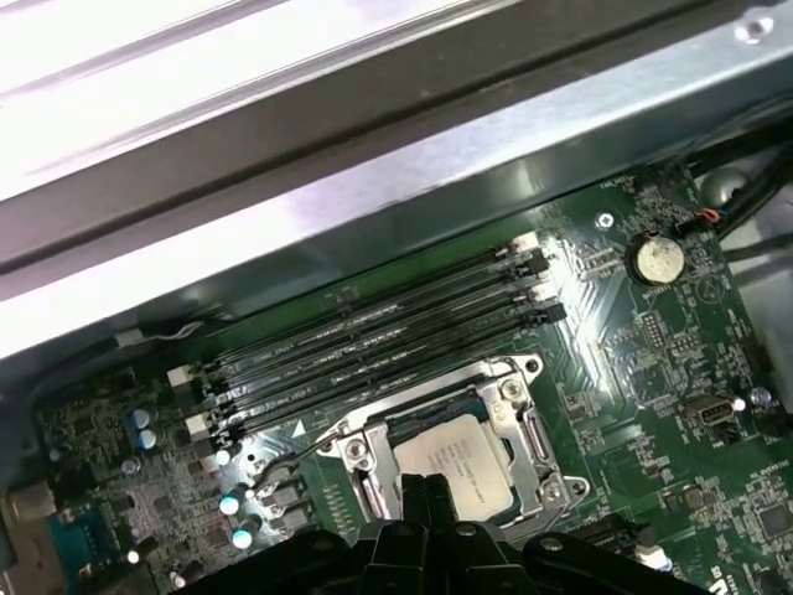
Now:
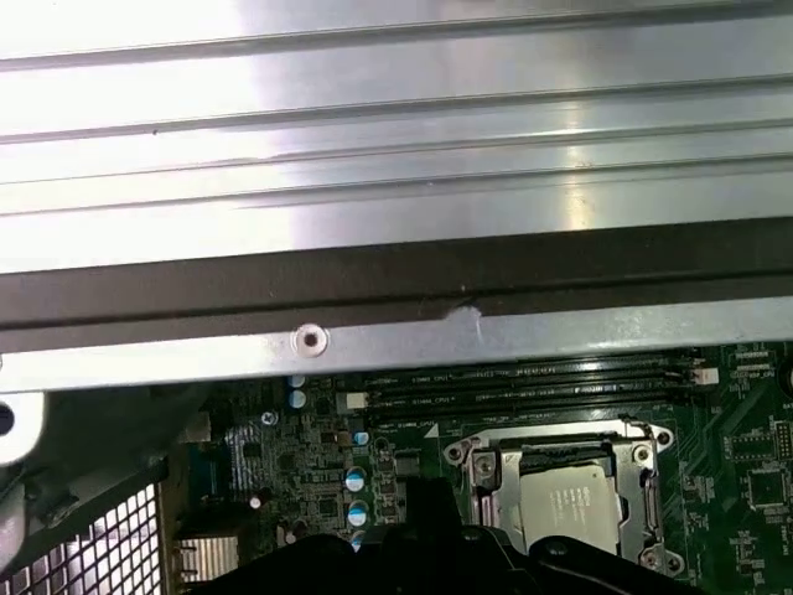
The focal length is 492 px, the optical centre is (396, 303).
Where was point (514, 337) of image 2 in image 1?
moved
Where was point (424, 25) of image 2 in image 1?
[183, 24]
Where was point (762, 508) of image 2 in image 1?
[651, 405]
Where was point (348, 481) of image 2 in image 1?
[222, 506]
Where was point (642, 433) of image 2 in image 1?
[508, 367]
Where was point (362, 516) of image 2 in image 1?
[247, 537]
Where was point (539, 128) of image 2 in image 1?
hidden
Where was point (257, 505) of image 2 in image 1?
[136, 559]
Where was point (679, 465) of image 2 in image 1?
[557, 388]
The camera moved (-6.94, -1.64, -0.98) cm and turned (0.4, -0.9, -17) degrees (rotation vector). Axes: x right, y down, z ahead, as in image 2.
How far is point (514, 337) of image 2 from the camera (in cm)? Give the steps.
Match in image 1: it moved, so can't triangulate
Depth by eye ≈ 7.3 cm
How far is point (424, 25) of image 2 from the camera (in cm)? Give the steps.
Match in image 1: (183, 24)
Lens distortion: small
With the camera's turn undone = (183, 24) rotated by (-0.4, 0.9, 17) degrees = (282, -18)
Parallax in x = 282 - 424 = -142 px
Pixels from centre = 282 - 396 = -114 px
Depth = (focal length * move right - pixels from centre * move ahead) / parallax = (492 * (-6.94) - (-114) * (-0.98)) / (-142) = (-3414.48 - 111.72) / (-142) = -3526.2 / (-142) = 24.8 cm
